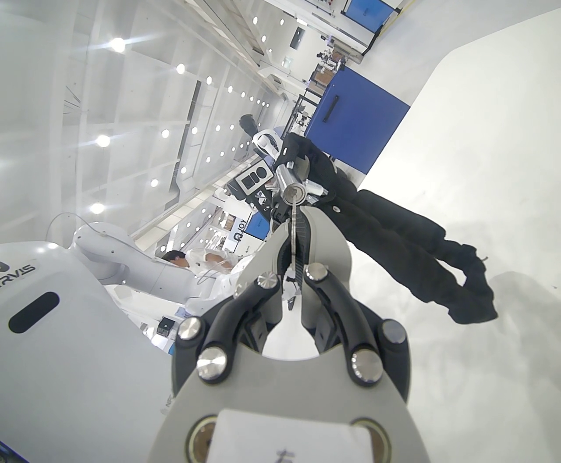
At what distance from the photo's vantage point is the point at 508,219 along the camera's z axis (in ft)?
0.774

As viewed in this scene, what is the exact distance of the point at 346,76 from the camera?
0.996 m

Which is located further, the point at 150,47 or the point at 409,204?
the point at 150,47

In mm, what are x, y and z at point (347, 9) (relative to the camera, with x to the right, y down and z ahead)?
(1339, -4340, 4096)

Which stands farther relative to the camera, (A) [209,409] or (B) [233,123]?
(B) [233,123]

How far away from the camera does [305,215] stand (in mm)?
114

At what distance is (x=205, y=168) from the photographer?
593.4 cm

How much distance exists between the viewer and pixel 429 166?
41.8cm

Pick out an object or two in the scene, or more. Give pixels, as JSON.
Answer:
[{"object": "keyhole", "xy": [292, 193]}]

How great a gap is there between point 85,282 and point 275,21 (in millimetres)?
7246

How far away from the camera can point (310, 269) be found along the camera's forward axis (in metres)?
0.086

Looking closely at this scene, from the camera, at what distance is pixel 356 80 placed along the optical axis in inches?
39.46

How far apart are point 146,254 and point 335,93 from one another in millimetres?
1061

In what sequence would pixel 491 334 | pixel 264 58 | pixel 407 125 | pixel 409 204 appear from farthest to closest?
pixel 264 58 → pixel 407 125 → pixel 409 204 → pixel 491 334

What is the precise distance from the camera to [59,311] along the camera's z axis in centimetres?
27.1

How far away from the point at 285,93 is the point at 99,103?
4434 mm

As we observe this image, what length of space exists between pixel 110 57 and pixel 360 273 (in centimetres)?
418.3

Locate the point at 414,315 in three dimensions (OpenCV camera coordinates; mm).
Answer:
(186, 134, 287)
